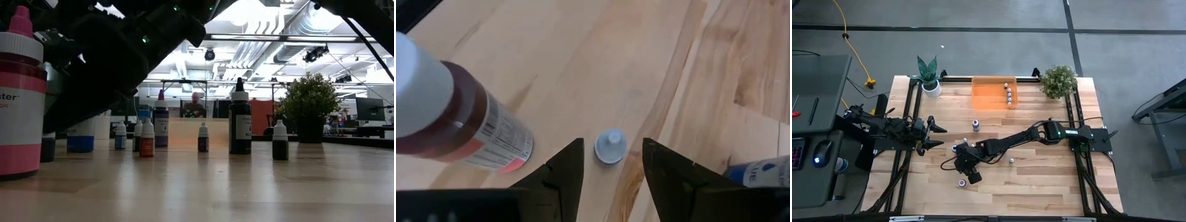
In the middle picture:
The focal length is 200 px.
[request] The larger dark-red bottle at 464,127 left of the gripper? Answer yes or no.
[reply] Yes.
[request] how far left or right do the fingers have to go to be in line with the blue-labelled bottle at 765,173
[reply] Right 0.076 m.
